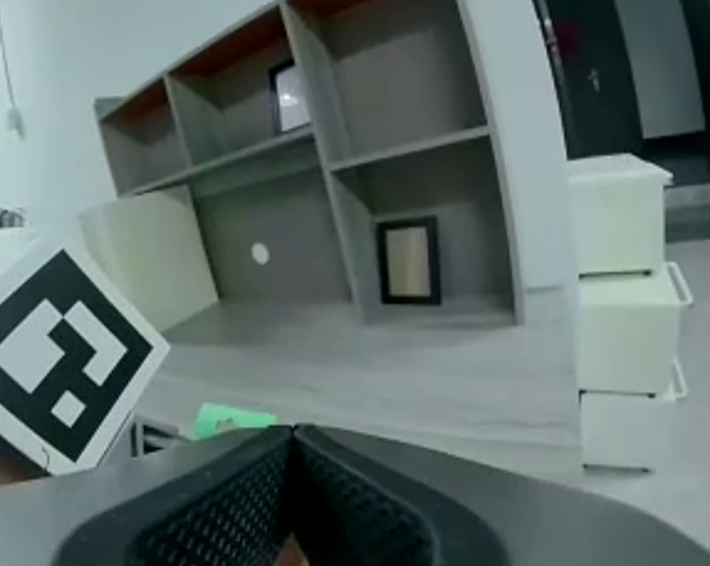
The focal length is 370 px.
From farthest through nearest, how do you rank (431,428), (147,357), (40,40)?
1. (40,40)
2. (431,428)
3. (147,357)

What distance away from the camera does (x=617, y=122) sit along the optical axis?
264.5cm

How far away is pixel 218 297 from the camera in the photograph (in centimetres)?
91.4

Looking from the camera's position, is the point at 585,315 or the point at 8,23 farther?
the point at 8,23

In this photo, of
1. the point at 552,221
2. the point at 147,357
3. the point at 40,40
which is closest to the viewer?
the point at 147,357

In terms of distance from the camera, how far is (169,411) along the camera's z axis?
0.468m

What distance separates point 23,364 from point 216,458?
2.44 inches

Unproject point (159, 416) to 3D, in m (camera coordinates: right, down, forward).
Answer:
(-0.260, 0.188, 0.460)

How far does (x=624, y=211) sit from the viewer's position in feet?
2.691

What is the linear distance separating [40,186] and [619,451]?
7.169 feet

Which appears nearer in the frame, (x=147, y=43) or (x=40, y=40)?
(x=147, y=43)

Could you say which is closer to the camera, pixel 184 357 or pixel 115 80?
pixel 184 357

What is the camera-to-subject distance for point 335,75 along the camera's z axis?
575 mm

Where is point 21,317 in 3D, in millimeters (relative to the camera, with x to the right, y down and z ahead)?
(-96, 12, 84)

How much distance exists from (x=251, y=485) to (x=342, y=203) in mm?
515

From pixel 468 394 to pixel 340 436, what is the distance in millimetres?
330

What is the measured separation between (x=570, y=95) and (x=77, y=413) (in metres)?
3.541

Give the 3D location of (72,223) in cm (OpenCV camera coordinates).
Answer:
(-103.5, -20.3, 114.2)

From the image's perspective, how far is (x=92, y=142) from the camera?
92.7 cm

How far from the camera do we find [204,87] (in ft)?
2.179

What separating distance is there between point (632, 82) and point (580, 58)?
467 mm

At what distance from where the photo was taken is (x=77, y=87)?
87.3 centimetres

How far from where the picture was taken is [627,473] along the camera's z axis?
36.36 inches
